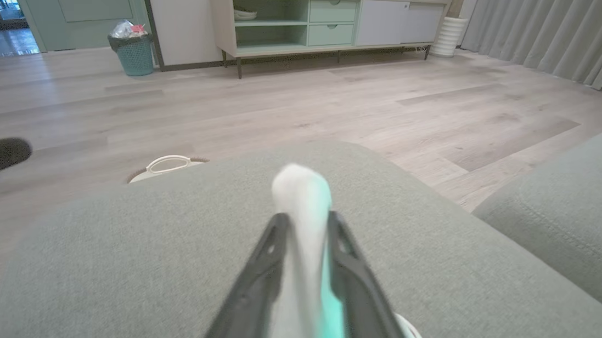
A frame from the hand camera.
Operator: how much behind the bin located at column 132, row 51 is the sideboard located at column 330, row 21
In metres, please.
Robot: 0.28 metres.
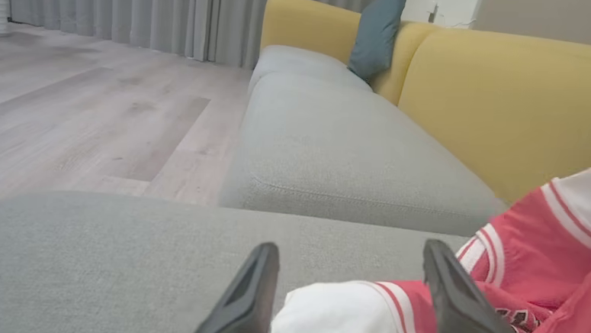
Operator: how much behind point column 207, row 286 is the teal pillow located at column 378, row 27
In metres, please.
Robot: 1.56 metres.
